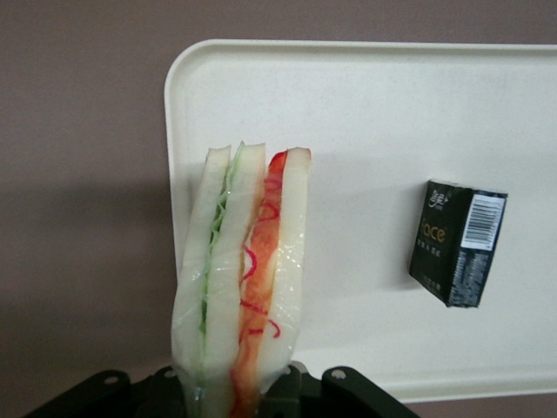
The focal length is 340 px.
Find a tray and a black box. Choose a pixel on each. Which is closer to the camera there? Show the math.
Tray: at (365, 113), depth: about 23.7 cm
Black box: at (459, 242), depth: about 20.5 cm
Comparison: 20.5 < 23.7
Closer to the camera: black box
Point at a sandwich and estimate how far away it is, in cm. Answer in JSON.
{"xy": [248, 279], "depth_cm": 10.6}
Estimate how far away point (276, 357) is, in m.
0.103
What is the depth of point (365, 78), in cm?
23.3
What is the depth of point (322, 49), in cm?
22.8
